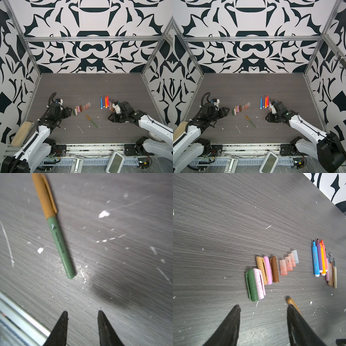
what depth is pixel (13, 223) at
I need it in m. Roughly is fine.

0.16 m.

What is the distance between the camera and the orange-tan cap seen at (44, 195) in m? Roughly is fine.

0.12 m.

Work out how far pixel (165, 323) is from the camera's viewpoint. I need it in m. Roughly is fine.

0.11 m.

